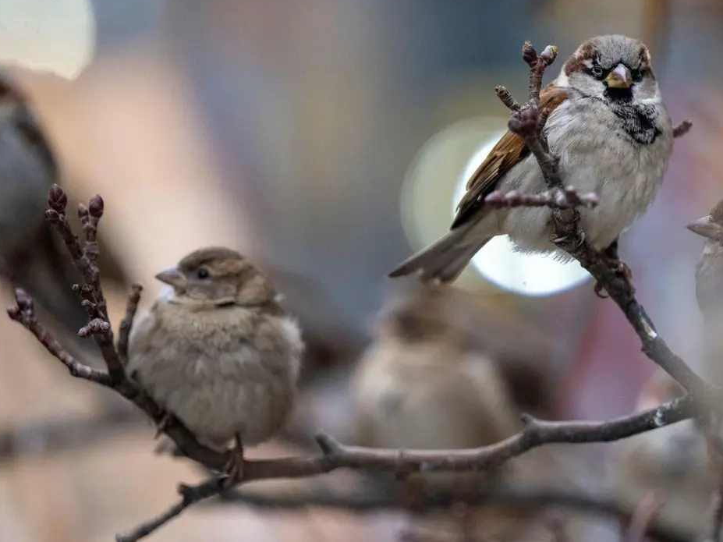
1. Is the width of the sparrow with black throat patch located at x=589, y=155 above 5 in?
No.
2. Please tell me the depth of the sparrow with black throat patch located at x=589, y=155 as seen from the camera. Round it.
It's 24 in away.
